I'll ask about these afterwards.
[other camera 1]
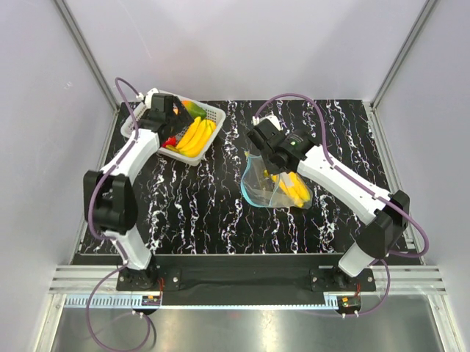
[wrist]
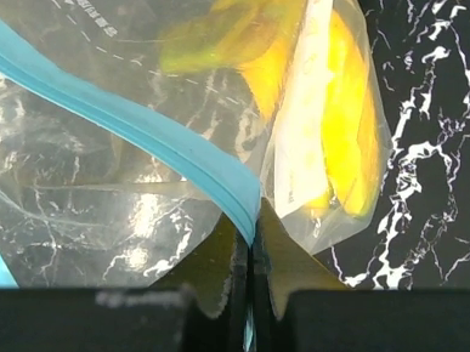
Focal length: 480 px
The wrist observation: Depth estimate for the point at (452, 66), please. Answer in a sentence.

Relative to the camera, the point at (452, 66) sits at a depth of 36.1 cm.

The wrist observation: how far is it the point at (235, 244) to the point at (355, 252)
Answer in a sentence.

Measured point to point, the point at (235, 244) and the point at (355, 252) are 31.4 cm apart.

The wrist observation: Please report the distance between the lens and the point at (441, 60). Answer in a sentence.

The point at (441, 60) is at a depth of 35.7 cm.

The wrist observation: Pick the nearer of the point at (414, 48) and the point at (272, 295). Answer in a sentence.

Between the point at (414, 48) and the point at (272, 295), the lens is nearest to the point at (272, 295).

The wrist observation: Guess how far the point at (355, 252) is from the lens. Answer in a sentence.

The distance from the camera to the point at (355, 252) is 39.8 cm.

